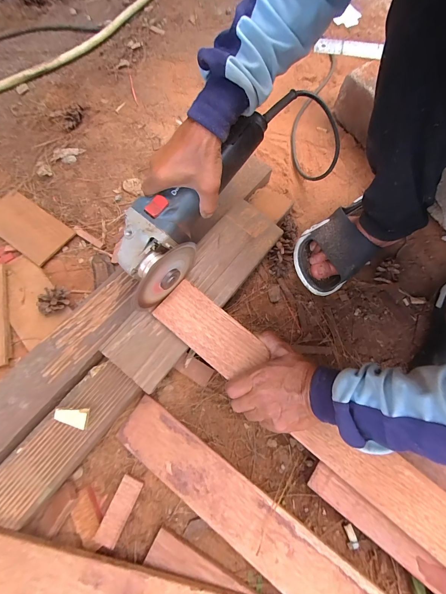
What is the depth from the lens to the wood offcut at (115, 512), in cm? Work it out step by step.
Opposite edges: (133, 478), (100, 548)
True size across the line of sight ≈ 9.7 cm
Size in pixels = √((133 − 100)² + (548 − 478)²) = 77 px
Focal length ≈ 270 px
Depth = focal length × true size ÷ size in pixels = 270 × 9.7 ÷ 77 = 34.0 cm
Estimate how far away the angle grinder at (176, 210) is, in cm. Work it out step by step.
Opposite edges: (289, 93), (158, 305)
True size across the line of sight ≈ 33.0 cm
Size in pixels = √((289 − 158)² + (305 − 93)²) = 249 px
Depth = focal length × true size ÷ size in pixels = 270 × 33.0 ÷ 249 = 35.8 cm
